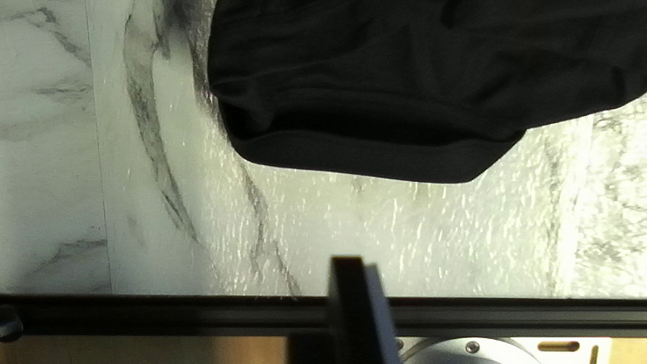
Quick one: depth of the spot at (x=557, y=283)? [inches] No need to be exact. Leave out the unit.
23
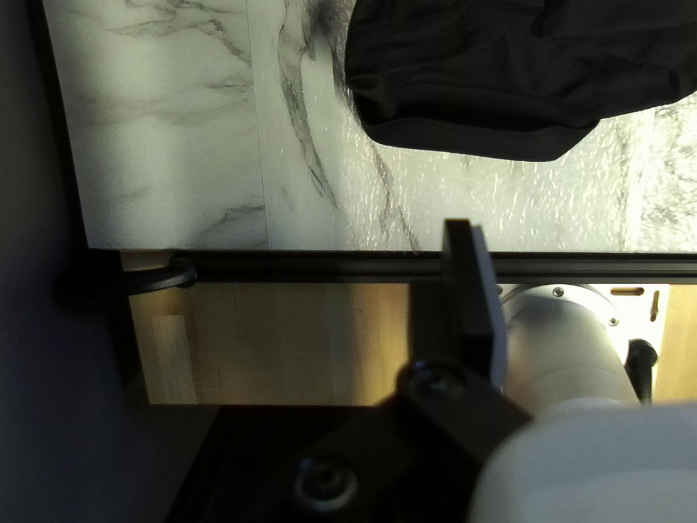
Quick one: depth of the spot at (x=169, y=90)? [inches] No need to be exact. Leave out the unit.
22
